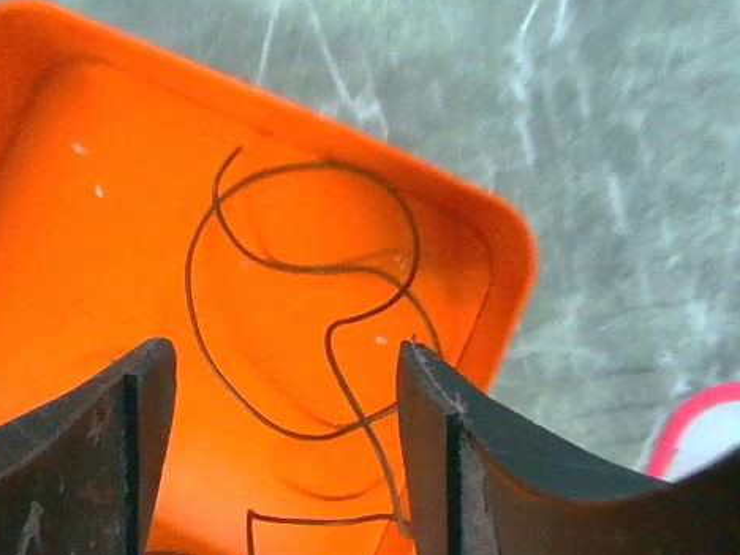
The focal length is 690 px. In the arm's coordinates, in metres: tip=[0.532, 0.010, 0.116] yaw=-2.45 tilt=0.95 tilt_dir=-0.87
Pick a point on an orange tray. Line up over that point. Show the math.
Orange tray: at (11, 280)
Going straight down, the gripper lands at: (297, 343)
Error right in the image ≈ -0.106 m
Error up in the image ≈ 0.022 m
Image right, in the arm's axes = (cos(yaw), sin(yaw)) = (cos(-2.45), sin(-2.45)) = (-0.770, -0.638)
Image up, in the arm's axes = (-sin(yaw), cos(yaw)) = (0.638, -0.770)
Move = error right × image right + error up × image up = -0.106 × (-0.770, -0.638) + 0.022 × (0.638, -0.770) = (0.096, 0.051) m
Target = tip + move = (0.532, 0.010) + (0.096, 0.051) = (0.628, 0.061) m
Distance to move = √(0.096² + 0.051²) = 0.109 m
Already lined up (within 0.02 m)? 0.109 ≥ 0.02, so no
